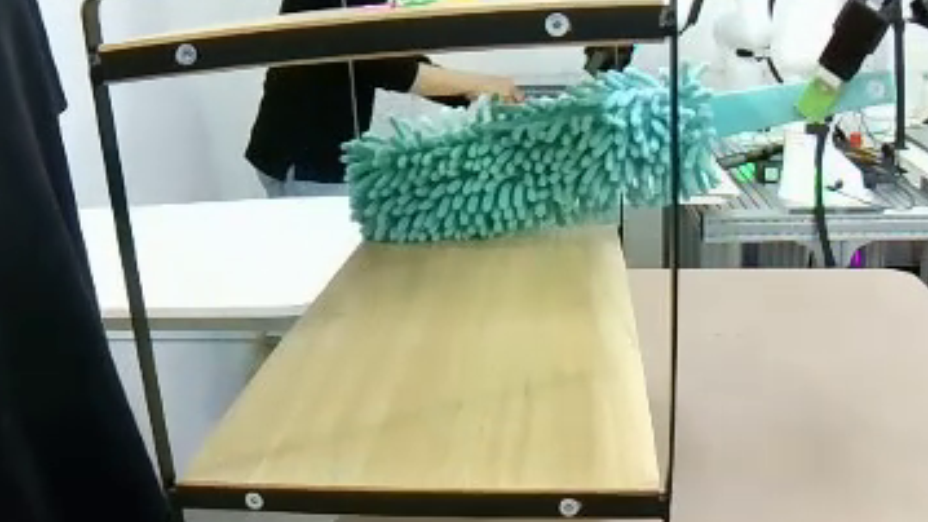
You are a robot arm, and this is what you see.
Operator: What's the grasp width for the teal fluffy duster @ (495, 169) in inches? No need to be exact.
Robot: 4
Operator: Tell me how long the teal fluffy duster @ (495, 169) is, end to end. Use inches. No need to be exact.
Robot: 11
